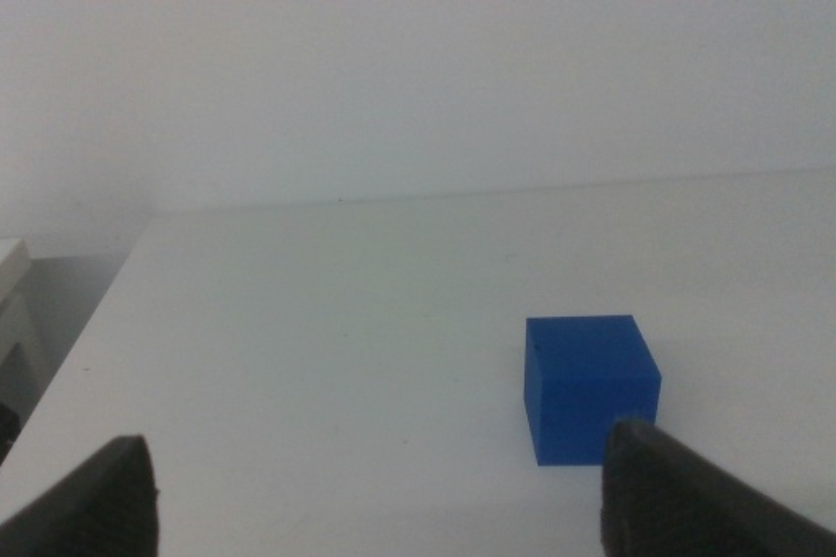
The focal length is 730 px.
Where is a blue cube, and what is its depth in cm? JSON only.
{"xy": [591, 371], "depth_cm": 31.0}
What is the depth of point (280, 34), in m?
0.567
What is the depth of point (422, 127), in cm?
60.2
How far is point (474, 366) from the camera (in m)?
0.412
